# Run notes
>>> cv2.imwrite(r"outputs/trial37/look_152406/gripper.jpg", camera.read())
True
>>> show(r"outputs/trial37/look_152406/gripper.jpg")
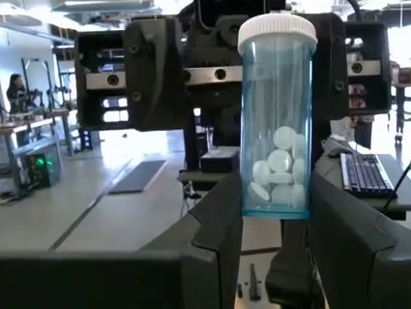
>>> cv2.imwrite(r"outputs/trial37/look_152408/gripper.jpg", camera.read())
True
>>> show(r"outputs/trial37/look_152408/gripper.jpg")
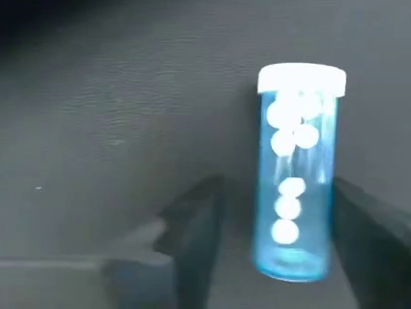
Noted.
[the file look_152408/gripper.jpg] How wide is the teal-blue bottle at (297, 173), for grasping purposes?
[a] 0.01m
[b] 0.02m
b
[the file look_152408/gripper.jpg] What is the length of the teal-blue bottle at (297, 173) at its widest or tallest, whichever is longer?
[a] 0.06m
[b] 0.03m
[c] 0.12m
a
